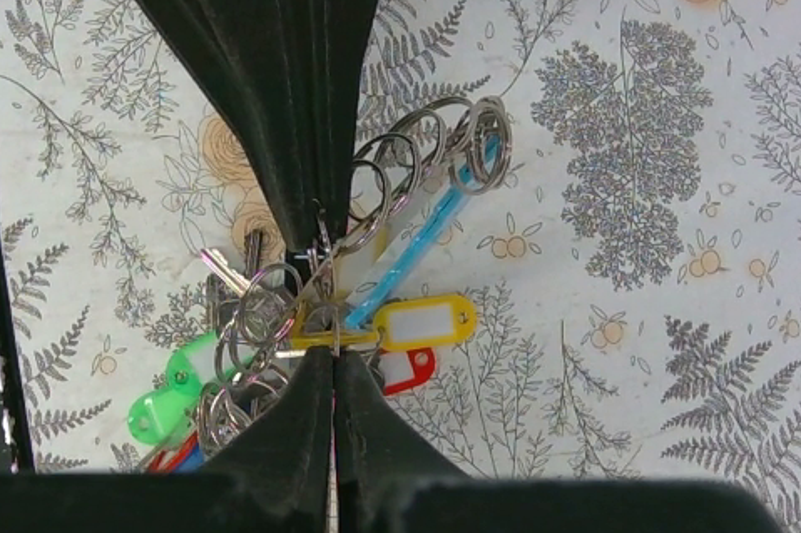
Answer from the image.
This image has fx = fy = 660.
The yellow-capped key at pixel x=438, y=321 — how long is it? The object referred to as the yellow-capped key at pixel x=438, y=321 is roughly 0.047 m long.
Estimate the distance between the camera and the yellow-capped key at pixel x=438, y=321. The yellow-capped key at pixel x=438, y=321 is at a depth of 0.296 m.
Judging by the image, how wide do you think the yellow-capped key at pixel x=438, y=321 is? A gripper closing on the yellow-capped key at pixel x=438, y=321 needs an opening of about 0.021 m.
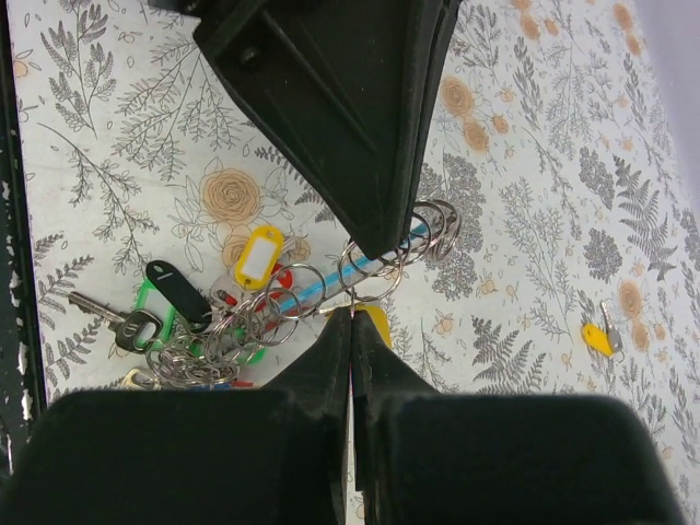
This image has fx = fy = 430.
Estimate the distance between the camera and the yellow key at pixel x=594, y=336. The yellow key at pixel x=594, y=336 is at a depth of 0.413 m.
